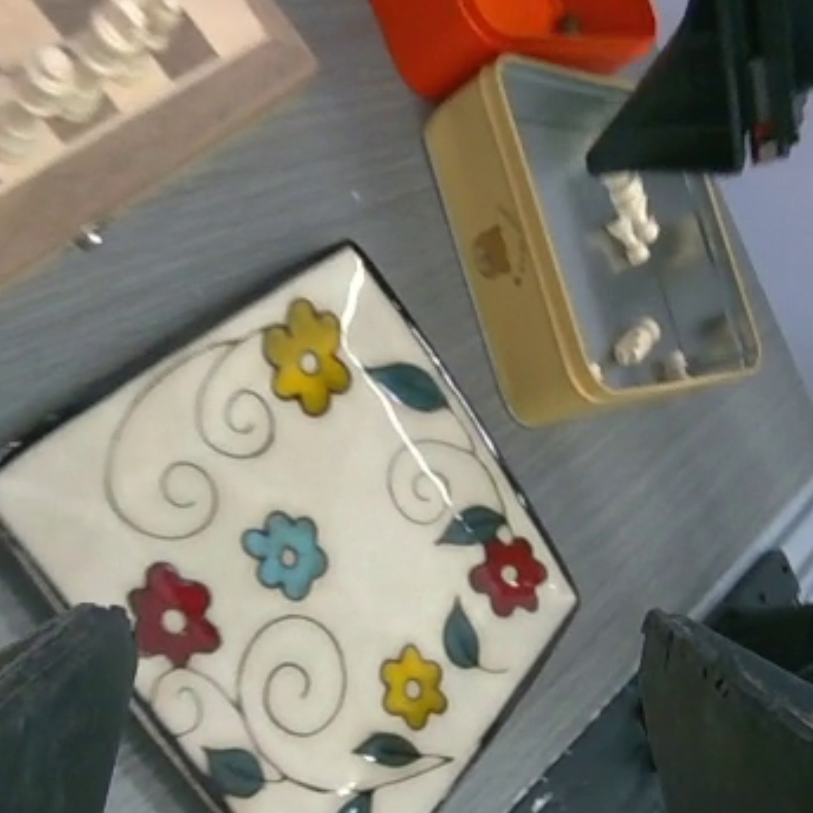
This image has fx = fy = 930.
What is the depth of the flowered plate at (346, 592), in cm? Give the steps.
Real size ~ 20.7 cm
Edge pixels: (158, 360), (455, 784)
Size in the image = sqrt((455 - 158)**2 + (784 - 360)**2) = 518 px
Depth = focal length * real size / size in the image = 930 * 20.7 / 518 = 37.2 cm
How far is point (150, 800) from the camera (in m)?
0.324
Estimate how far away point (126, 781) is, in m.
0.320
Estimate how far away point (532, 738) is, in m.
0.451
